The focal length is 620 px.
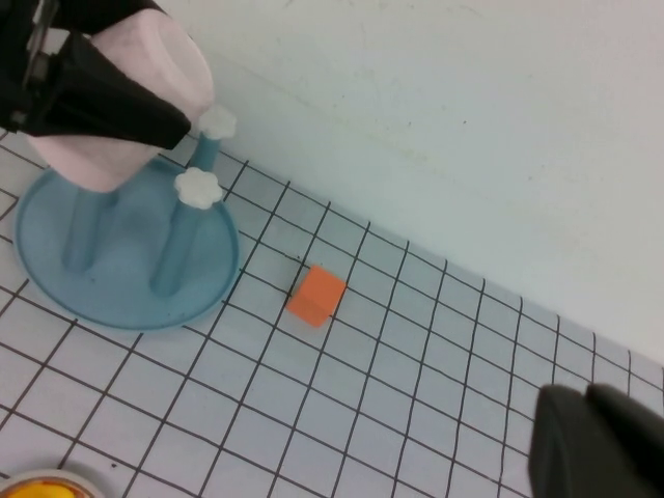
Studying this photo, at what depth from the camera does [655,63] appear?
0.479 metres

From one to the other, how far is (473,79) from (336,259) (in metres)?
0.216

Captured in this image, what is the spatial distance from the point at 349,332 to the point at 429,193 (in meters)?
0.164

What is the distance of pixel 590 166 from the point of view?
562 millimetres

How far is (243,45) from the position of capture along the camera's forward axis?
0.560 meters

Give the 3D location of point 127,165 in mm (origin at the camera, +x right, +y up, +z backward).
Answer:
(-100, 47, -322)

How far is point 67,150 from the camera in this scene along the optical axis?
303mm

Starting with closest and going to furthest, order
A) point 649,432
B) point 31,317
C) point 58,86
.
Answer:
point 649,432, point 58,86, point 31,317

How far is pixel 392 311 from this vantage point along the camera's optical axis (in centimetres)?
62.5

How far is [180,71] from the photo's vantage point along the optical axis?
0.301 m

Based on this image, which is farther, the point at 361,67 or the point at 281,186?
the point at 281,186

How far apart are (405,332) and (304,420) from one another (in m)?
0.148

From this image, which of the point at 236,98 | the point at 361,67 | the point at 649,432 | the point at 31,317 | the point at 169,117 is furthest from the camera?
the point at 236,98

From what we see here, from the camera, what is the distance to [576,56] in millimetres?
490

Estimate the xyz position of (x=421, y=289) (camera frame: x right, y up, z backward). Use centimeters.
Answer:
(10.3, -3.4, -65.7)

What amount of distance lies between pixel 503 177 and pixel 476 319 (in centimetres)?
15.7

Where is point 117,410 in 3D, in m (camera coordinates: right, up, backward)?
(-0.153, -0.114, -0.469)

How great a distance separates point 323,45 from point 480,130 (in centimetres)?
15.8

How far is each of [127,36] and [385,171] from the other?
0.371 metres

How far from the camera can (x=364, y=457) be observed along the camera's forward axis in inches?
20.80

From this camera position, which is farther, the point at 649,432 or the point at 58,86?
the point at 58,86

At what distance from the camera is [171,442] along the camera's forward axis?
472 millimetres
